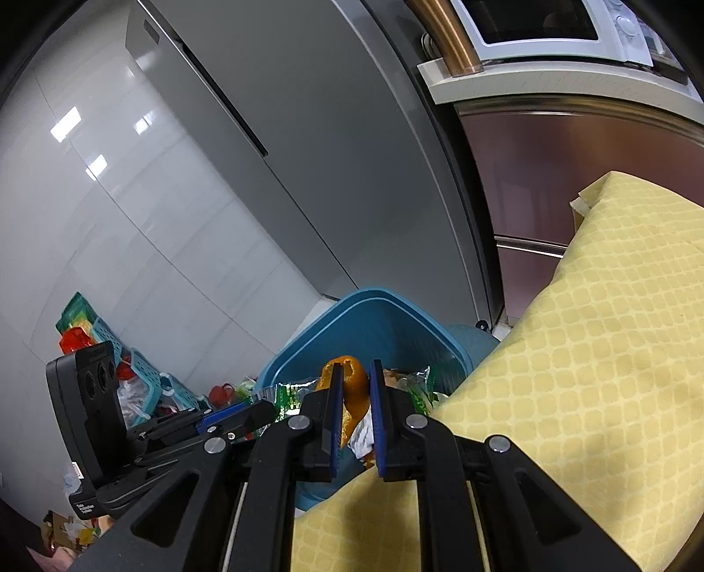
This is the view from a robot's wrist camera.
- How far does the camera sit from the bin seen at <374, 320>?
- 0.327 m
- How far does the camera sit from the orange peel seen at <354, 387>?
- 0.125 m
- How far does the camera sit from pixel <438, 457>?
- 0.062 m
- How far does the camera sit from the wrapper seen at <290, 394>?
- 0.189 m
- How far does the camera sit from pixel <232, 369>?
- 1.290 m
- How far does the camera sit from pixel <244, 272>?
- 1.208 m
